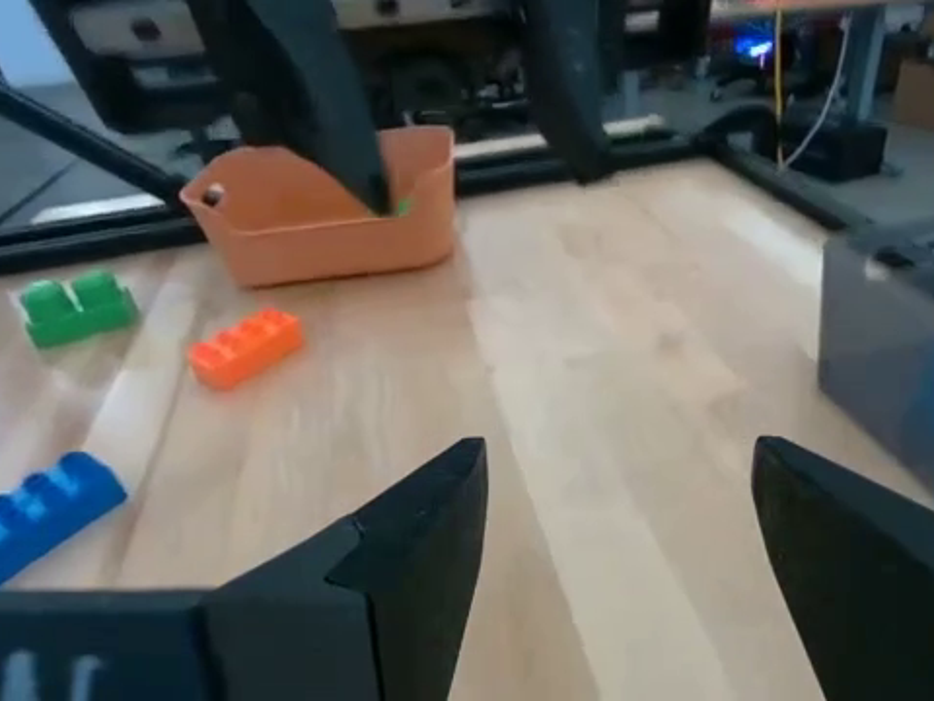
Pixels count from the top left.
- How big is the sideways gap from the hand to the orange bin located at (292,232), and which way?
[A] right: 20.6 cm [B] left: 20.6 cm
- [B]
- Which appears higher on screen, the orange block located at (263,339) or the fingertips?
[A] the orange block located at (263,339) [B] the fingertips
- [A]
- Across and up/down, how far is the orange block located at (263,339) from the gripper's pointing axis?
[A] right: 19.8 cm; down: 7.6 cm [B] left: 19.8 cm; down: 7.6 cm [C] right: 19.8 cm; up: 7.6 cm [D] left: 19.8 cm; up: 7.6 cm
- [B]
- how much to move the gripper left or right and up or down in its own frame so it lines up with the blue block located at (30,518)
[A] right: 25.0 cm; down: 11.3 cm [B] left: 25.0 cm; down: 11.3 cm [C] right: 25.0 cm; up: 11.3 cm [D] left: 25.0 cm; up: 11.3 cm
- [B]
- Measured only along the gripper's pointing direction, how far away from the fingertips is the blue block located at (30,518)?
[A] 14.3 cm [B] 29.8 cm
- [A]
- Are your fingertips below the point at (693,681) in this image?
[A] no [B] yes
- [A]
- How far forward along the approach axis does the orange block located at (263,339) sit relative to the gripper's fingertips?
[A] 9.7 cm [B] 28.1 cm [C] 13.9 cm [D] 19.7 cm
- [B]
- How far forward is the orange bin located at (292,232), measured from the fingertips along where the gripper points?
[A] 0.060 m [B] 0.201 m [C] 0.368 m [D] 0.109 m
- [C]
